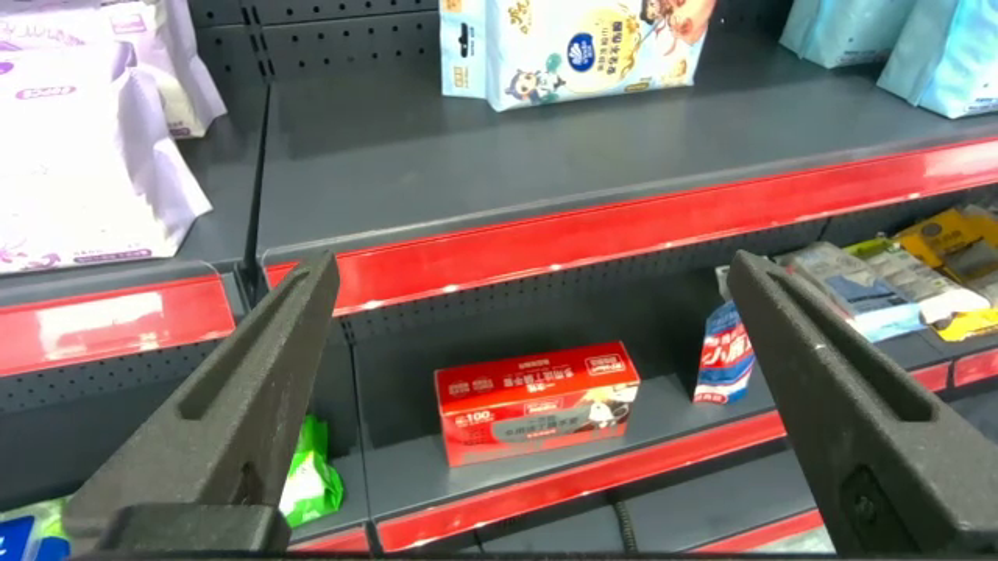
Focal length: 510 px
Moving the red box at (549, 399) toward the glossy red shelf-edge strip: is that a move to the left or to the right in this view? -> Left.
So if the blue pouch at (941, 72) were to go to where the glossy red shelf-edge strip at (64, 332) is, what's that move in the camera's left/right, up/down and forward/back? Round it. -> 67 cm left, 22 cm down and 14 cm back.
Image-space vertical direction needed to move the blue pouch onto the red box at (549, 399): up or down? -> Down.
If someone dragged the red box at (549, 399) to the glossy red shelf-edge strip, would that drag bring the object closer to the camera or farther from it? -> Closer.
